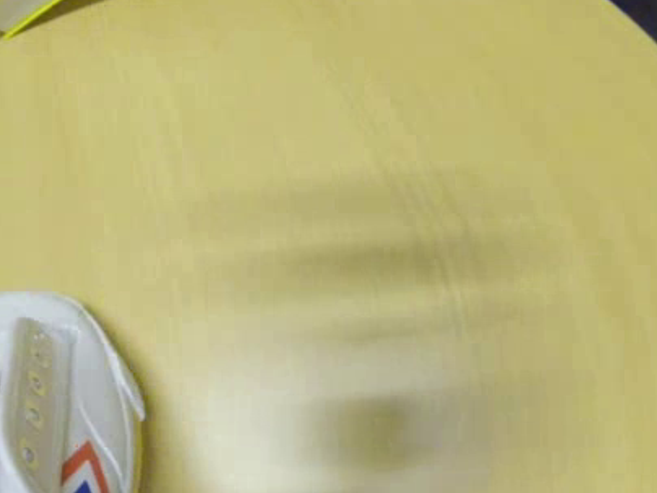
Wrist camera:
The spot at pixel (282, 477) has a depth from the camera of 21.5 centimeters.
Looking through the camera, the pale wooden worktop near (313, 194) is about 27.5 centimeters away.
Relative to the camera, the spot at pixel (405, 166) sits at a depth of 28.4 centimeters.
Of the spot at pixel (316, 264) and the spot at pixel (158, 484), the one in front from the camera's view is the spot at pixel (158, 484).
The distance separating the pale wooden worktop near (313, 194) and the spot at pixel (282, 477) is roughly 15.8 centimeters.
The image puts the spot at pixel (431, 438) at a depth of 22.5 centimeters.
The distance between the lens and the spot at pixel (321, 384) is 23.4 centimeters.
